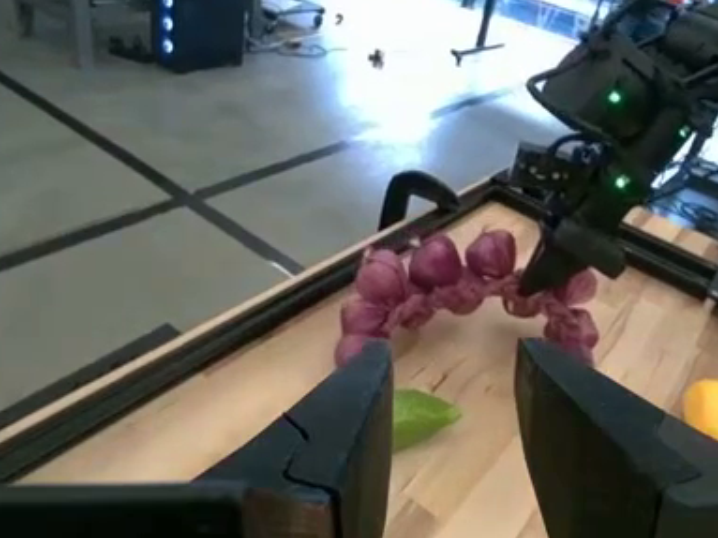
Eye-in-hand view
[request] Please tell me whether the spot at pixel 480,450 or the spot at pixel 340,32 is farther from the camera.
[reply] spot at pixel 340,32
[request] Of the spot at pixel 319,104 and the spot at pixel 717,267, which lies nearer to the camera?
[reply] spot at pixel 717,267
[request] So which is further, the spot at pixel 463,231 or the spot at pixel 340,445?
[reply] spot at pixel 463,231
[request] How far into the scene is the spot at pixel 420,150, counting from the camera, in centimetres? Just the number.
[reply] 304.3
[request] What distance separates the spot at pixel 319,104 from the spot at pixel 717,267, in centimetres? Just the number.
[reply] 285.3
